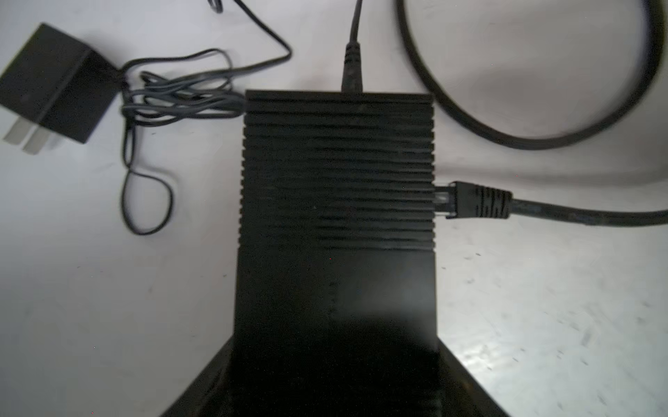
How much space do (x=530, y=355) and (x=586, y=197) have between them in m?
0.093

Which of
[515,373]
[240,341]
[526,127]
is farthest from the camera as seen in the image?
[526,127]

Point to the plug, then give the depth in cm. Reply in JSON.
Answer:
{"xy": [477, 204], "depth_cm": 9.1}

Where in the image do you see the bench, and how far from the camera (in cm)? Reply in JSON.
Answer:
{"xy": [91, 289], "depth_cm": 12.9}

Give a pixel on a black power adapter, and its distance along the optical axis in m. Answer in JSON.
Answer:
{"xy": [54, 82], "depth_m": 0.122}

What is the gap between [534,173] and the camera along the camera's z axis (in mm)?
142

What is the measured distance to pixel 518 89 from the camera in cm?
15.2

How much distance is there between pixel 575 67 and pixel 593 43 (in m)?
0.023

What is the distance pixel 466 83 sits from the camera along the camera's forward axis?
0.499 ft

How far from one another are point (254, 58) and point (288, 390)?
6.64 inches

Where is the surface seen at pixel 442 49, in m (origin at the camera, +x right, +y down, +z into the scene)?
(0.073, -0.097, 0.156)

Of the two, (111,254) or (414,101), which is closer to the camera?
(414,101)

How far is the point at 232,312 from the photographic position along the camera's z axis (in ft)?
0.419

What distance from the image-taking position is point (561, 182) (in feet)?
0.464

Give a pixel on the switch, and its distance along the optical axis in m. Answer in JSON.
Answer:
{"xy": [336, 172], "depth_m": 0.076}

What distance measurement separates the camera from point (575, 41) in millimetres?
158

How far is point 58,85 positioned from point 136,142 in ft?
0.128

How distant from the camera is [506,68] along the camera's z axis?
0.155 m

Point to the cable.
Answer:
[585, 214]

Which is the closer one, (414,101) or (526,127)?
(414,101)

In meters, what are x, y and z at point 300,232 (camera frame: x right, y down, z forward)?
(-0.010, 0.009, 0.074)

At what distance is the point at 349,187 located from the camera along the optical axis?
7.5 cm
